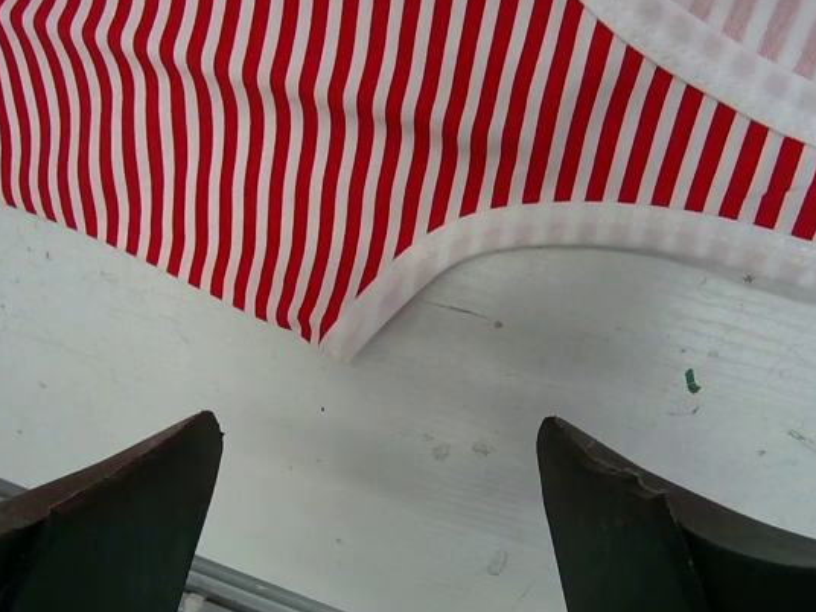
Compared with the fingertips, the striped cloth at (265, 143) sits off to the side by 0.04m left.
Along the gripper's pointing direction, the striped cloth at (265, 143) lies ahead of the fingertips by 0.10m.
